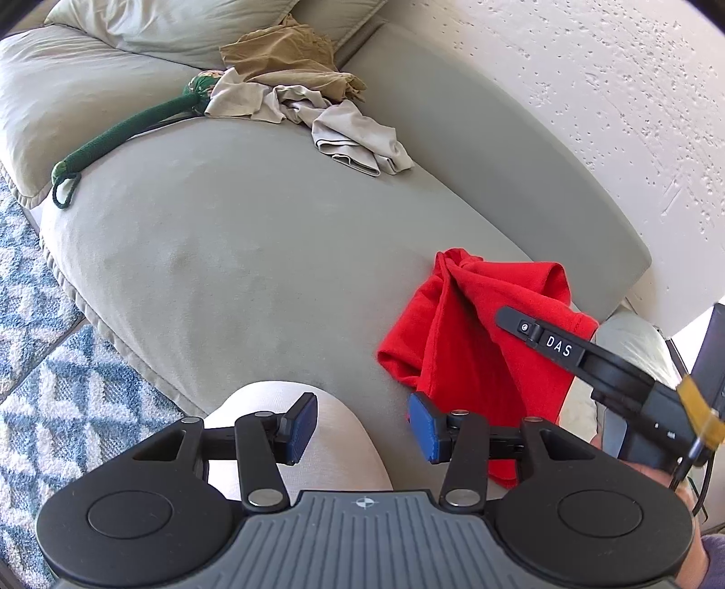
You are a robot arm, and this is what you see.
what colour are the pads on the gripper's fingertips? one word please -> blue
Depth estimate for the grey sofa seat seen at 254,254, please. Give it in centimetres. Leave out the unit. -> 26.5
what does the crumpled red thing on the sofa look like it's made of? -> it looks like it's made of soft fabric.
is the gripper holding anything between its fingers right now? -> no, its fingers are open and there's nothing gripped between them.
